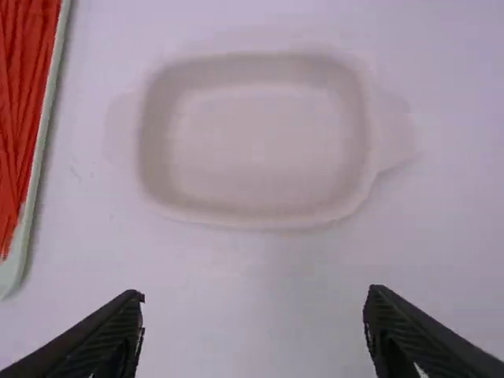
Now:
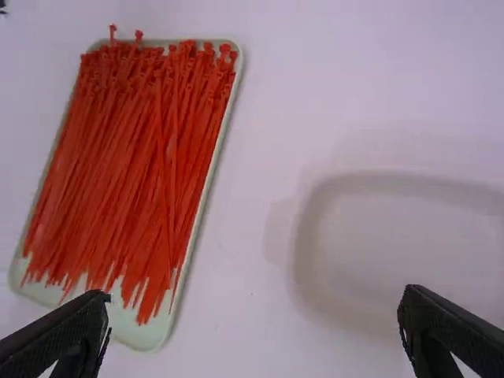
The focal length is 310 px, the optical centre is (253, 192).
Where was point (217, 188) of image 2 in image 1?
[62, 109]
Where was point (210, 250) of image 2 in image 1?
[61, 177]
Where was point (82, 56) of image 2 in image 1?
out of view
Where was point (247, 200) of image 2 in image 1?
[97, 116]
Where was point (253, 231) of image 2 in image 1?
[106, 148]
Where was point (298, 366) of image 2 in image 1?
[166, 276]
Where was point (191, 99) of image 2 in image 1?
[17, 10]
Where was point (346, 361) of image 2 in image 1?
[212, 258]
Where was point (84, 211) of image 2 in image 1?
out of view
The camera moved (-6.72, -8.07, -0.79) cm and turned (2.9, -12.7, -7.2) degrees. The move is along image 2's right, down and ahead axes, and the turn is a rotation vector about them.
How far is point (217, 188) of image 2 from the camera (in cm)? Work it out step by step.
Match in image 1: (62, 109)
Lens distortion: small
Without the rotation = (62, 109) rotated by (-2.9, 12.7, 7.2) degrees = (157, 116)
Shift in y = 116 - 188 = -72 px
Pixels from centre = 116 - 192 = -76 px
Depth = (focal length * move down - pixels from centre * move ahead) / shift = (310 * (-8.07) - (-76) * (-0.79)) / (-72) = (-2501.7 - 60.04) / (-72) = -2561.74 / (-72) = 35.6 cm
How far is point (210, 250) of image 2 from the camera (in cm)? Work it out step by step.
Match in image 1: (61, 177)
Lens distortion: small
Without the rotation = (61, 177) rotated by (-2.9, 12.7, 7.2) degrees = (148, 176)
Shift in y = 176 - 250 = -74 px
Pixels from centre = 176 - 192 = -16 px
Depth = (focal length * move down - pixels from centre * move ahead) / shift = (310 * (-8.07) - (-16) * (-0.79)) / (-74) = (-2501.7 - 12.64) / (-74) = -2514.34 / (-74) = 34.0 cm
